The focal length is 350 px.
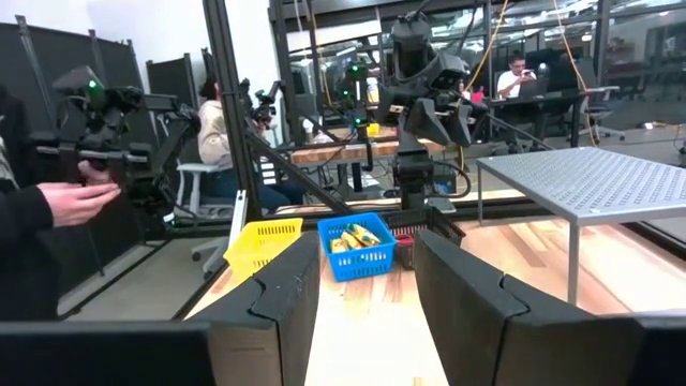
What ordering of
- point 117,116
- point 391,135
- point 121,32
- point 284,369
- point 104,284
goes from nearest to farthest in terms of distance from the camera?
point 284,369
point 117,116
point 391,135
point 104,284
point 121,32

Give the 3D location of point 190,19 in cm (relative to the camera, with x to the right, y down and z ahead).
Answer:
(-150.8, -170.0, 343.9)

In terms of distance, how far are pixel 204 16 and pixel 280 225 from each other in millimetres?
438

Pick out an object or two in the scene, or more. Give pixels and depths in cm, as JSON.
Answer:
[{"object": "blue bin", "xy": [359, 247], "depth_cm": 57.7}]

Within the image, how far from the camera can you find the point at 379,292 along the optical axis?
0.518 m

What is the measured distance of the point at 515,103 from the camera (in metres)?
3.923

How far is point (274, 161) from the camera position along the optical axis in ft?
2.426

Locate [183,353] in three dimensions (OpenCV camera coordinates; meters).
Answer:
(-0.016, 0.017, 0.035)

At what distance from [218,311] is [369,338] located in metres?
0.403

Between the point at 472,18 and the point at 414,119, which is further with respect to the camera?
the point at 472,18

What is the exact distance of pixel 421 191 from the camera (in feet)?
2.430

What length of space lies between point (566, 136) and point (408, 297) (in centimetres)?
443.8

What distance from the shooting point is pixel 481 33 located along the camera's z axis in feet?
14.299

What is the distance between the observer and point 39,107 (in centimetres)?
219.9

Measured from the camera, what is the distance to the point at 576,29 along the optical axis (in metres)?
4.147

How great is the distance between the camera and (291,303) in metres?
0.065

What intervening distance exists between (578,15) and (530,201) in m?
4.652

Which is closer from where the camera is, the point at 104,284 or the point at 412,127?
the point at 412,127
